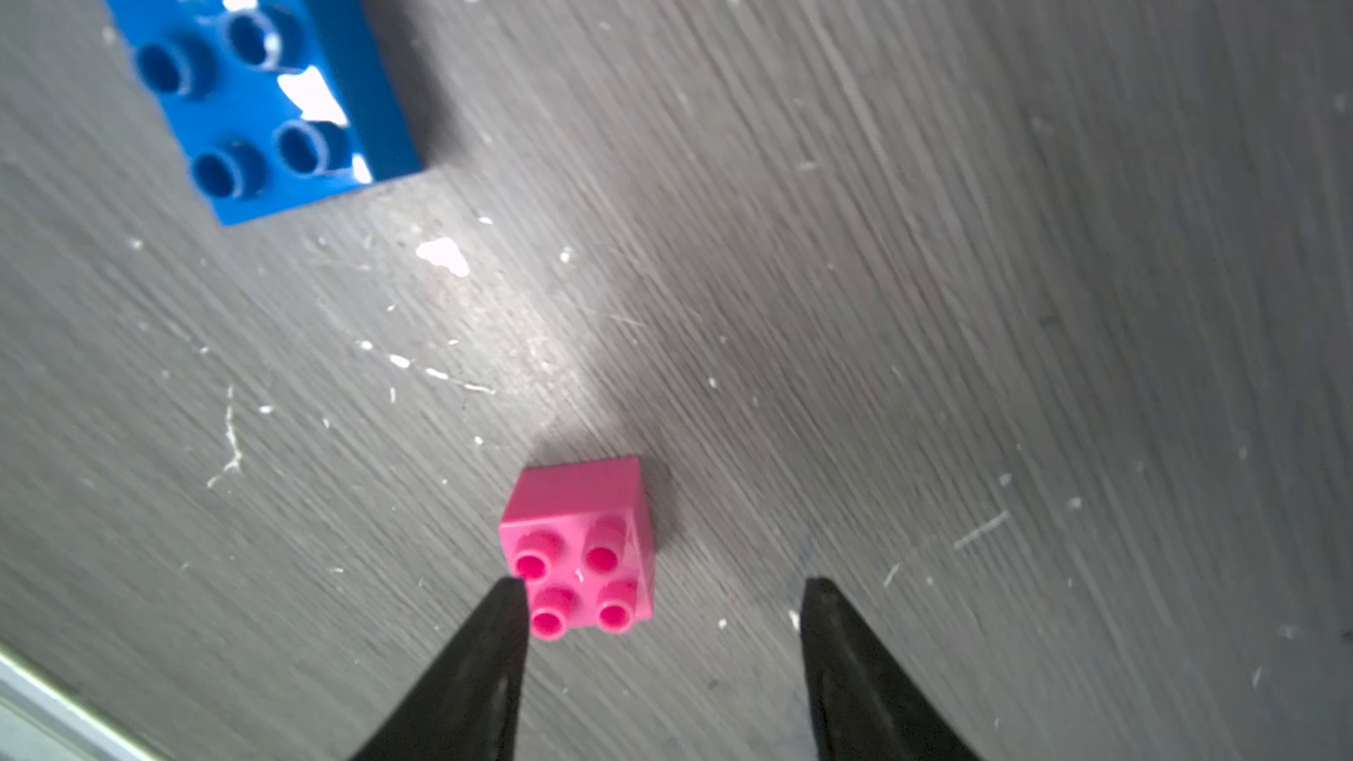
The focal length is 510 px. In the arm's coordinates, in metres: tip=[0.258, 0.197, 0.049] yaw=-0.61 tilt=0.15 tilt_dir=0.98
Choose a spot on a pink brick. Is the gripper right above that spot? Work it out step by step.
Pink brick: at (579, 545)
Where the gripper would land: (685, 471)
Error right in the image ≈ -0.024 m
Error up in the image ≈ -0.003 m
Image right, in the arm's axes = (cos(yaw), sin(yaw)) = (cos(-0.61), sin(-0.61)) = (0.820, -0.573)
Image up, in the arm's axes = (-sin(yaw), cos(yaw)) = (0.573, 0.820)
Move = error right · image right + error up · image up = -0.024 · (0.820, -0.573) + (-0.003) · (0.573, 0.820) = (-0.021, 0.011) m
New position = tip + move = (0.258, 0.197) + (-0.021, 0.011) = (0.237, 0.208) m
Distance to move = √((-0.021)² + 0.011²) = 0.024 m
Lined up (within 0.02 m)? 0.024 ≥ 0.02, so no
